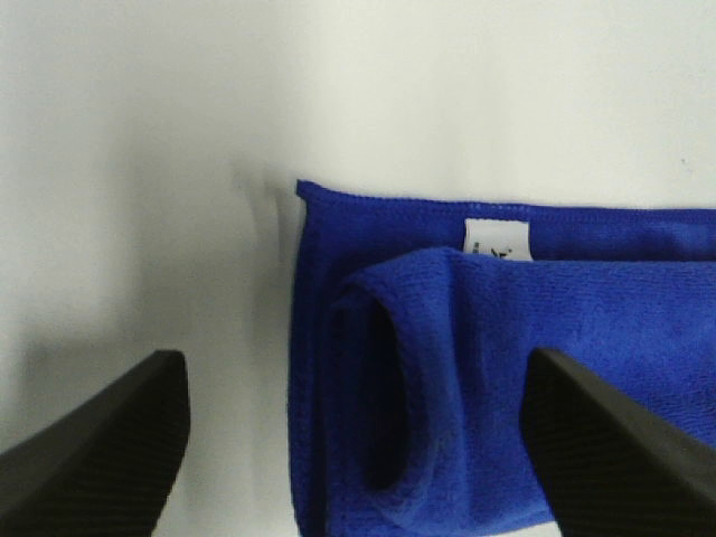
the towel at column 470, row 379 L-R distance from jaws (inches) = 1.2 right
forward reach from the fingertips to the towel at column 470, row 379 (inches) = 1.0
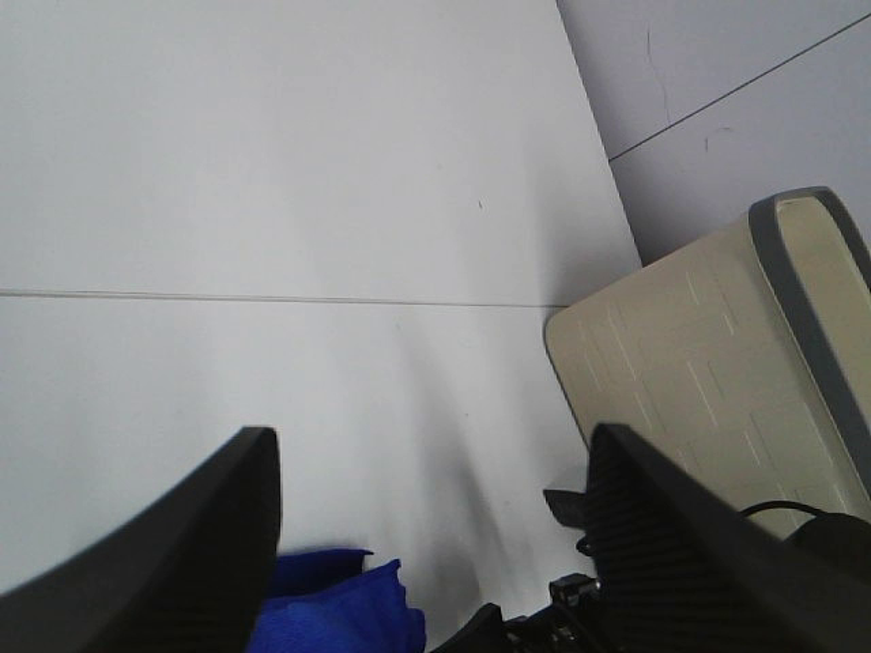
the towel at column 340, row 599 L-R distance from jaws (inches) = 1.7 left
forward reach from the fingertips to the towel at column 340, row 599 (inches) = 6.3
